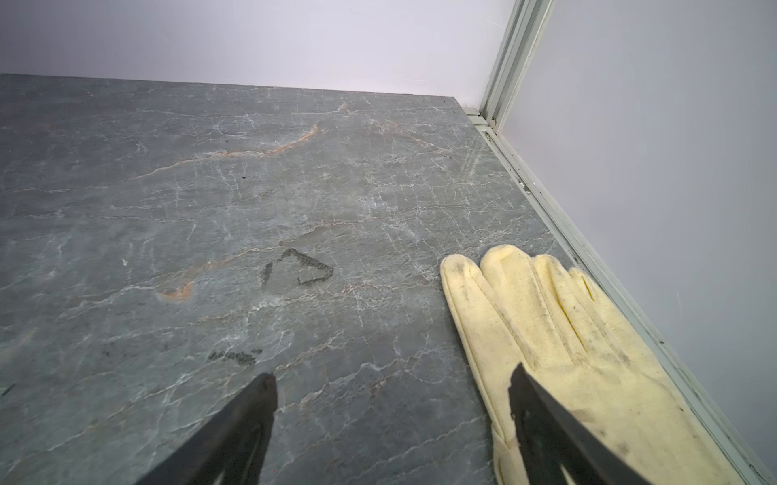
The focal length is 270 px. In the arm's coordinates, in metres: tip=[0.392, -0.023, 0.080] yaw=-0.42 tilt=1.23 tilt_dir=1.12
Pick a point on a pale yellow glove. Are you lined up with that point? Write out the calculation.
Pale yellow glove: pixel (568, 336)
Where the gripper would land if lowered straight down: (377, 431)
Gap right in the picture ≈ 0.126 m
Gap up in the picture ≈ 0.050 m
Picture right, in the arm's axes = (cos(yaw), sin(yaw)) = (cos(-0.42), sin(-0.42)) = (0.913, -0.408)
Picture up, in the arm's axes = (-sin(yaw), cos(yaw)) = (0.408, 0.913)
Move = gap right × picture right + gap up × picture up = 0.126 × (0.913, -0.408) + 0.050 × (0.408, 0.913) = (0.135, -0.006) m
New position = tip + move = (0.392, -0.023) + (0.135, -0.006) = (0.527, -0.029) m
Length of the move = √(0.135² + (-0.006)²) = 0.135 m
Lined up (within 0.02 m)? 0.135 ≥ 0.02, so no
